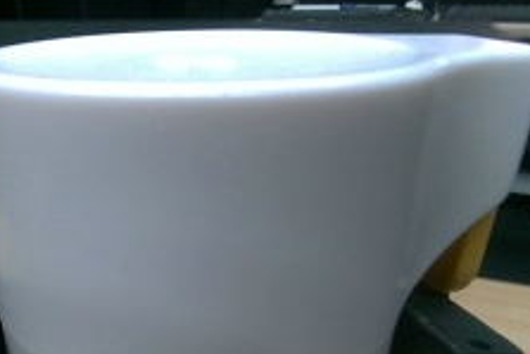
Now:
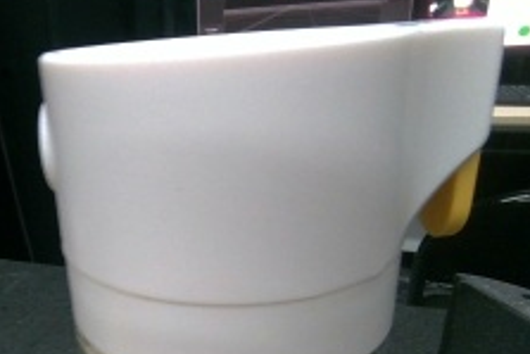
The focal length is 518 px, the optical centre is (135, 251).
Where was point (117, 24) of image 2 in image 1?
out of view
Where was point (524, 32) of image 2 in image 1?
out of view
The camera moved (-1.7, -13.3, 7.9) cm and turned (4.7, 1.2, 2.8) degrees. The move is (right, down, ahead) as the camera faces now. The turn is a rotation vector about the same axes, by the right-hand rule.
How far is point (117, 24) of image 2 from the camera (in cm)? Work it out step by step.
Same point in image 1: out of view, so can't triangulate
Depth ~ 208.4 cm
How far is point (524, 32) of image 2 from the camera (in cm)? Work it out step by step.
Same point in image 1: out of view, so can't triangulate
Depth ~ 149.9 cm
